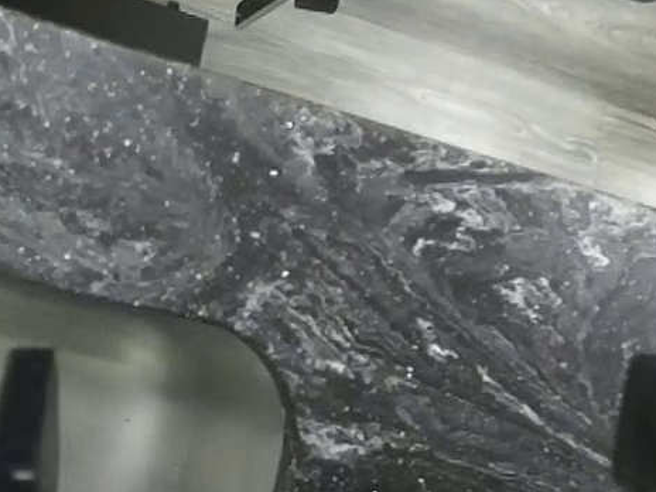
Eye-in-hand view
What's the distance from my viewpoint to the point at x=176, y=351?
Answer: Close to 46.0 centimeters.
does the camera sit more than 20 centimeters from the point at x=364, y=252
(Y/N)
Answer: Y.
How much extra distance from the camera does the point at x=191, y=429 have compared with the point at x=143, y=102?
Answer: The gap is 11.7 centimeters.
hey which is further back, the point at x=580, y=344 or the point at x=17, y=151
Answer: Looks like the point at x=580, y=344.
